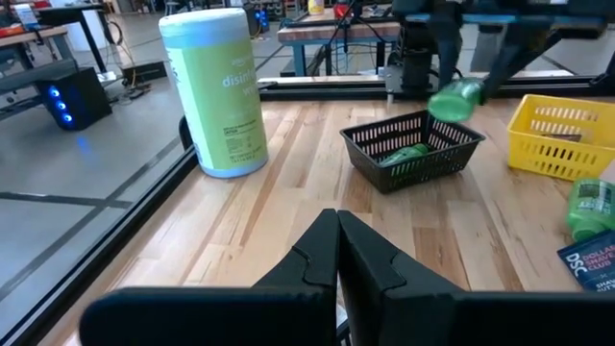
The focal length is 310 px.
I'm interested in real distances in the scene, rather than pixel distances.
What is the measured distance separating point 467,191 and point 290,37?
148.4 centimetres

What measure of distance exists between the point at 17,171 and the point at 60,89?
94.7 centimetres

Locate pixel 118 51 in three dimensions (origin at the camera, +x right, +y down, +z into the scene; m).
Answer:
(-3.066, -2.001, 4.958)

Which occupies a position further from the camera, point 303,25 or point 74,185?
point 74,185

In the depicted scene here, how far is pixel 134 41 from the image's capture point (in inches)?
213.19

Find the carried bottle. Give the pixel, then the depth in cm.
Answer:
(455,99), 27.5 cm

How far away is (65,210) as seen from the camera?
2019mm

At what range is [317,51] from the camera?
2.408m

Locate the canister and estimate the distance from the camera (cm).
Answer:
[215,91], 38.8 cm

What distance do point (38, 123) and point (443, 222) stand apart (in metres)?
4.571

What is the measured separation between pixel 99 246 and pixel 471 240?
396 millimetres

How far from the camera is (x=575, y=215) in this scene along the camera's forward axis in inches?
12.08

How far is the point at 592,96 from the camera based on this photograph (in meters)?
0.599

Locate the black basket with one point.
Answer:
(413, 152)

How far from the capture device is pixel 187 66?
371 millimetres

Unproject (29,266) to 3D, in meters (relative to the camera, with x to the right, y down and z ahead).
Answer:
(-1.466, 0.476, 1.614)

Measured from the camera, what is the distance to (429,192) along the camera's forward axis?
1.286ft

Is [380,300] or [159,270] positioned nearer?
[380,300]

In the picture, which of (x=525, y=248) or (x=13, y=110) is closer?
(x=525, y=248)

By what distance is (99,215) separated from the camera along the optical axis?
1.933 meters
